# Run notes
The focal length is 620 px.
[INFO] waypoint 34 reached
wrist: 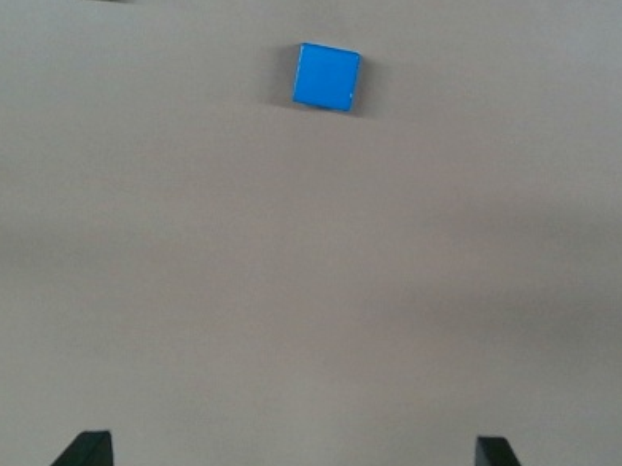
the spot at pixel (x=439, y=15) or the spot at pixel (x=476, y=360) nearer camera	the spot at pixel (x=439, y=15)
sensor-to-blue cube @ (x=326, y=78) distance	52.1 centimetres
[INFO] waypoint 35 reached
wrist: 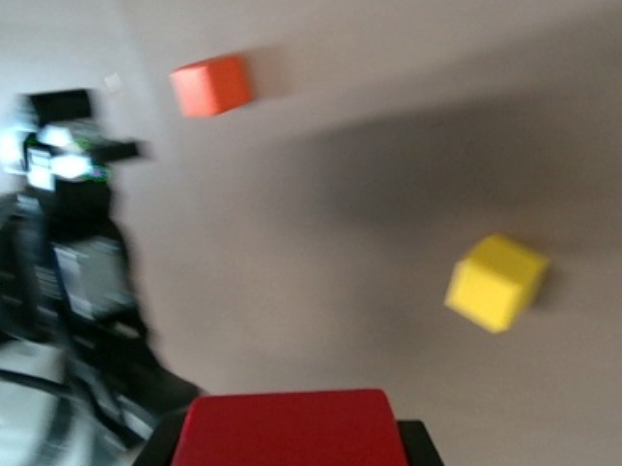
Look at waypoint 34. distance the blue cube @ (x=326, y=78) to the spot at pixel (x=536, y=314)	32.8 centimetres
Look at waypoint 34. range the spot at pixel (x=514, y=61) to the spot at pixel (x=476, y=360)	30.9 centimetres
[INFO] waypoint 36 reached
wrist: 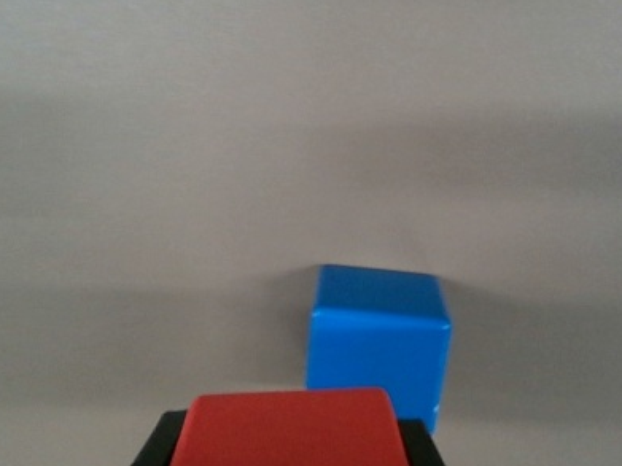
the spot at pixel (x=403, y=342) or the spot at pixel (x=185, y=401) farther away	the spot at pixel (x=185, y=401)
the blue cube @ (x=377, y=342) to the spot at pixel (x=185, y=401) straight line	11.3 centimetres
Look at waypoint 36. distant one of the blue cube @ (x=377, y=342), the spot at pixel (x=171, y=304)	the spot at pixel (x=171, y=304)
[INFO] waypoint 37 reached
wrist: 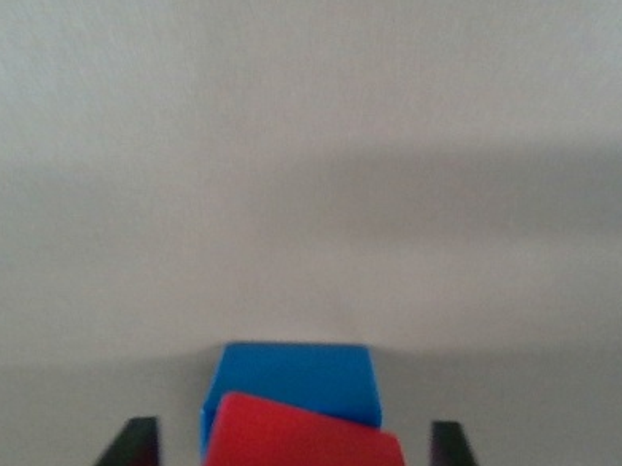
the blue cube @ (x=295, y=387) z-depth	18.8 centimetres
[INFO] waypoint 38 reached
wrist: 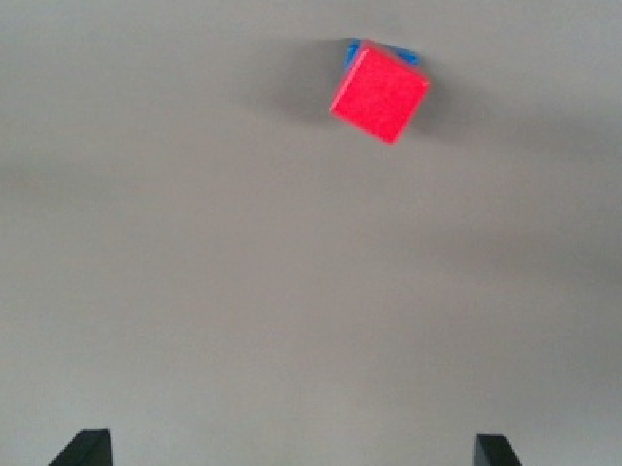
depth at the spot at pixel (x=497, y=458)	13.2 centimetres
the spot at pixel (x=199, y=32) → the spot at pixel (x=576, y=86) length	30.5 centimetres
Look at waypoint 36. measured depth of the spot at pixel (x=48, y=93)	25.3 centimetres
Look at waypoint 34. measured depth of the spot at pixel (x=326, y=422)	67.8 centimetres
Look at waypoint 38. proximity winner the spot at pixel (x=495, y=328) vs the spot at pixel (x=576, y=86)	the spot at pixel (x=576, y=86)
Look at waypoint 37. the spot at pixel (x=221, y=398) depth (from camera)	17.0 centimetres
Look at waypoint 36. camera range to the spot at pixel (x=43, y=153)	26.0 centimetres
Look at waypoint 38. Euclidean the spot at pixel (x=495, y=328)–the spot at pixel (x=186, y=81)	35.7 centimetres
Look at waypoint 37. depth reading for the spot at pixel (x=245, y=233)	20.9 centimetres
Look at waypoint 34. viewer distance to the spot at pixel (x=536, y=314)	63.1 centimetres
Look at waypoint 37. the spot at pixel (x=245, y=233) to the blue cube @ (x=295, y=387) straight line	5.4 centimetres
